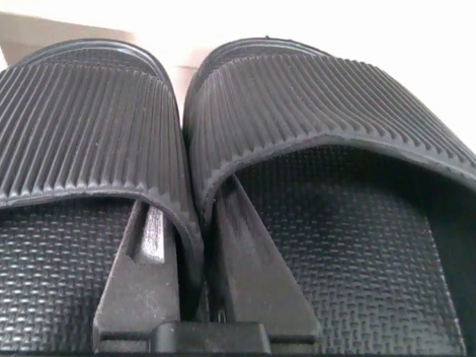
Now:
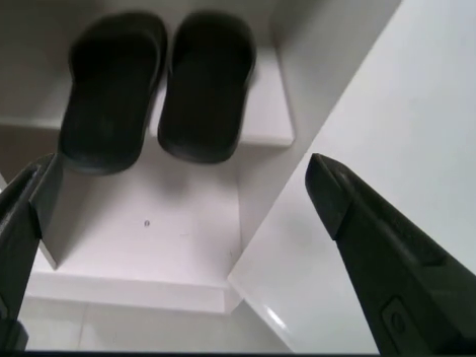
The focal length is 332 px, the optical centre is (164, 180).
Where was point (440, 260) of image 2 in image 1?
on the gripper
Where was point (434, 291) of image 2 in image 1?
on the gripper
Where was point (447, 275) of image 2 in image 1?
on the gripper
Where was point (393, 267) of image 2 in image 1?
on the gripper
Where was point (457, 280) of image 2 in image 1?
on the gripper
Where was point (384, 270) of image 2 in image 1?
on the gripper
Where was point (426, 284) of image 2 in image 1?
on the gripper
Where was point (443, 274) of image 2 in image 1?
on the gripper
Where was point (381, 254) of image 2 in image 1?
on the gripper
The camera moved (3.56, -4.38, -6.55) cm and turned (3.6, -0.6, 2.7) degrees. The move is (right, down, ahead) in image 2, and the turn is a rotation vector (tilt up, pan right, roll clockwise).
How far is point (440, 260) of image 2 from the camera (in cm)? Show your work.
In image 1: it moves with the camera, so can't triangulate
Depth: about 7.6 cm
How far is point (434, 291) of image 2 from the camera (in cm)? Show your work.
In image 1: it moves with the camera, so can't triangulate
Depth: about 6.9 cm
